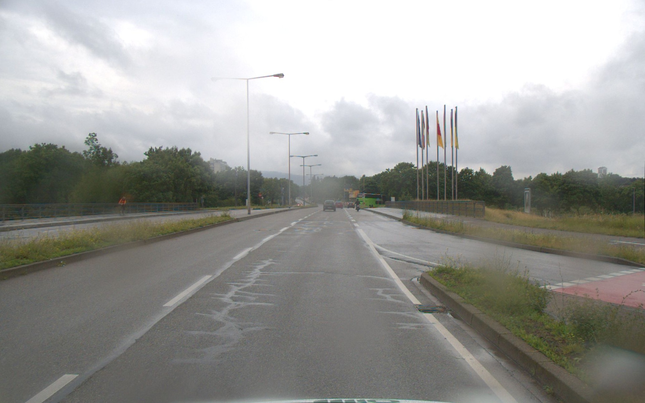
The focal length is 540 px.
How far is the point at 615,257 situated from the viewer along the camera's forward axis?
604 inches

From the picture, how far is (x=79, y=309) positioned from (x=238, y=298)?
2166 mm

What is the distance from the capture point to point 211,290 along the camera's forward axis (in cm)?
875

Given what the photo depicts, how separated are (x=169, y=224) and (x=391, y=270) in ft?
39.6

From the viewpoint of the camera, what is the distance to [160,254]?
46.1 feet

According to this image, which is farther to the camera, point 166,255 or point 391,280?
point 166,255

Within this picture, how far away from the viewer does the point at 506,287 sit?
731cm

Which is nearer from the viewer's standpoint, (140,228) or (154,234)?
(140,228)

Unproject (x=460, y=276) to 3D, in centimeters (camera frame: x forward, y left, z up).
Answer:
(974, -238, -134)

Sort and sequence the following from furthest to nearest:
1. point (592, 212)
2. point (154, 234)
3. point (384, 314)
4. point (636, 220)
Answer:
point (592, 212) → point (636, 220) → point (154, 234) → point (384, 314)

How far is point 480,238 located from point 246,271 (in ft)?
44.8

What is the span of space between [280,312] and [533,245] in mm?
13376

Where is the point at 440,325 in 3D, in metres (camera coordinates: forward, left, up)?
(6.65, -1.39, -1.49)

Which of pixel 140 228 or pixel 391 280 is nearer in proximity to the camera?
pixel 391 280

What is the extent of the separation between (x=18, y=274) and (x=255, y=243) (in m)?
8.04

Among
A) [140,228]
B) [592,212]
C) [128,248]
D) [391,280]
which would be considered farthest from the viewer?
[592,212]

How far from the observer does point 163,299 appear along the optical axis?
7.88 metres

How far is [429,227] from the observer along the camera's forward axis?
28578 mm

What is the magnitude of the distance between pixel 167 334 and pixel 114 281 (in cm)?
400

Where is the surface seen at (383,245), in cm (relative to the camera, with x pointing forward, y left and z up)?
(1759, -179, -147)

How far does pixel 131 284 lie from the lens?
904 centimetres

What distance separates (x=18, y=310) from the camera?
23.1 feet

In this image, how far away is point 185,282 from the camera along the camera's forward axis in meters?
9.34
